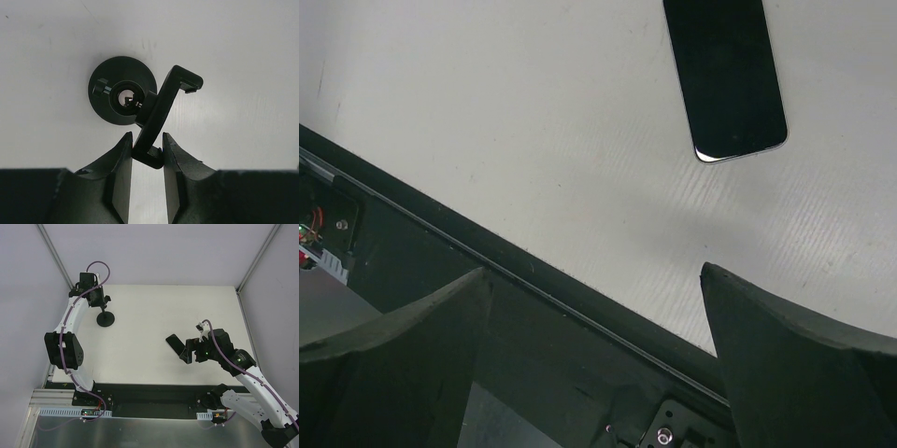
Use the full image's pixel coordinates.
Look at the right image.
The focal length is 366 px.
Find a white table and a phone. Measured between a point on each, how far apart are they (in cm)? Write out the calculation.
White table: at (486, 122), depth ≈ 37.1 cm
Phone: at (726, 75), depth ≈ 28.0 cm
Offset across the image ≈ 21.4 cm
Depth offset = 37.1 - 28.0 = 9.1 cm
Total distance = √(offset across the image² + depth offset²) = √(21.4² + 9.1²) = 23.3 cm
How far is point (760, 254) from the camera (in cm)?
28.8
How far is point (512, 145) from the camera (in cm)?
36.3
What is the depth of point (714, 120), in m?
0.29
